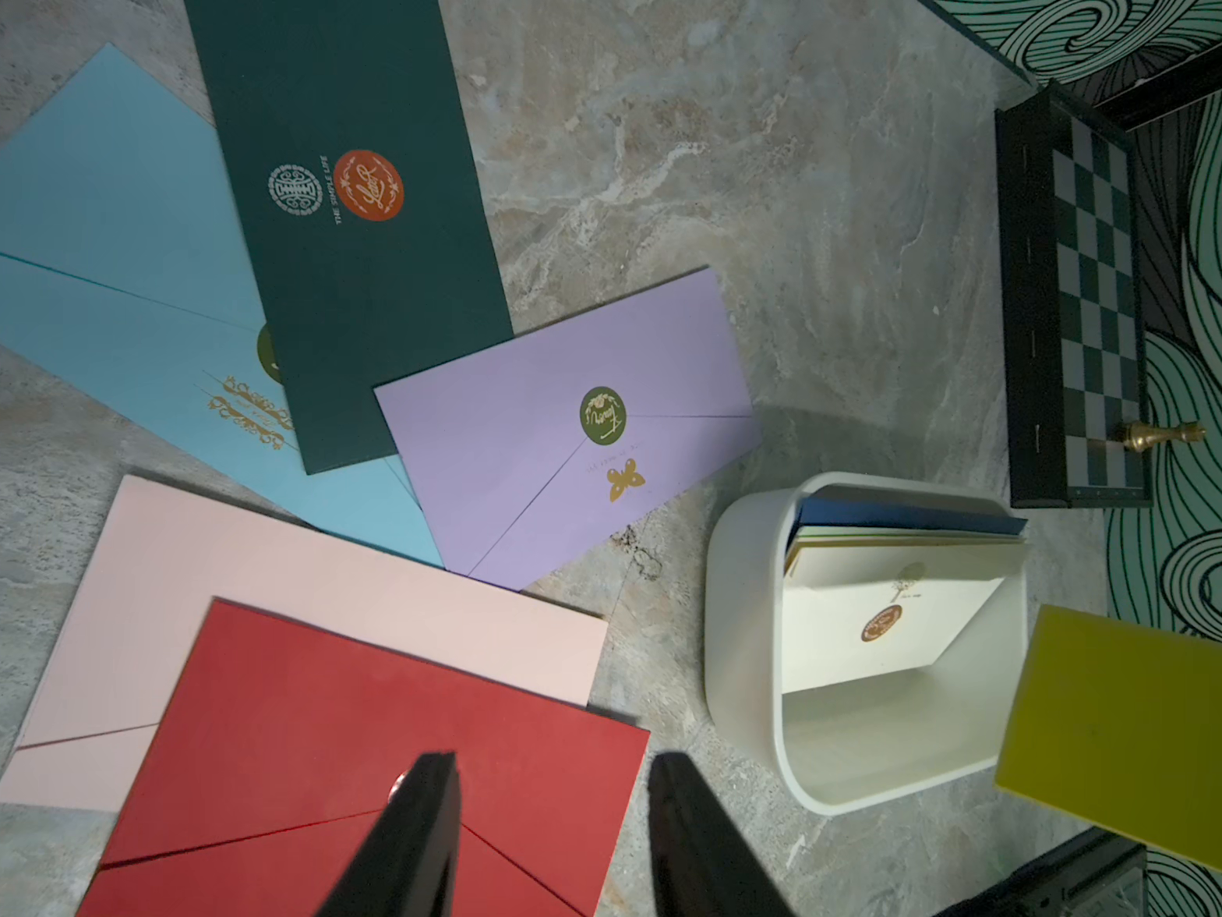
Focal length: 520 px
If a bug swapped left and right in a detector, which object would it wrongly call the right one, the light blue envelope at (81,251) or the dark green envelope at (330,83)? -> the light blue envelope
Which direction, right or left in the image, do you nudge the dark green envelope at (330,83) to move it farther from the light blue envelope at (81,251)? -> right
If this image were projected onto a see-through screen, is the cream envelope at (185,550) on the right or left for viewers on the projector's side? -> left
